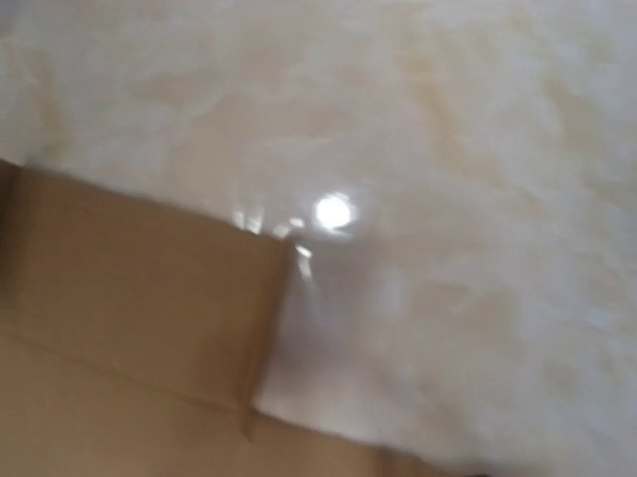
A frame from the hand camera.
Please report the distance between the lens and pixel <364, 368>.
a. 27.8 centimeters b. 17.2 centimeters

b

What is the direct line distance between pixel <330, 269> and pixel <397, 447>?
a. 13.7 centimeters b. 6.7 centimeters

b

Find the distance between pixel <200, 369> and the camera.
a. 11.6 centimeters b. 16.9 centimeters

b

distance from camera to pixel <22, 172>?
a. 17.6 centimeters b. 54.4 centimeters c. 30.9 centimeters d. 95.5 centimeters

a

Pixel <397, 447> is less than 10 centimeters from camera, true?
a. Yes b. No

b

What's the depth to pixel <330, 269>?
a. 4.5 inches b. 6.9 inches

b

